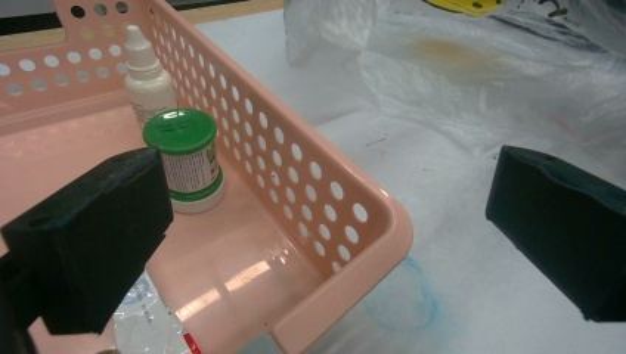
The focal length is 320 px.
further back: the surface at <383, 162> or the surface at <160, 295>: surface at <383, 162>
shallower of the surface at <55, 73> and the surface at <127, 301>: surface at <127, 301>
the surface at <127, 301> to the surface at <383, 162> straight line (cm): 20
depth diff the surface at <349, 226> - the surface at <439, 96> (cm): -19
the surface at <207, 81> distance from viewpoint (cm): 21
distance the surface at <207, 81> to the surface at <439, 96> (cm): 24
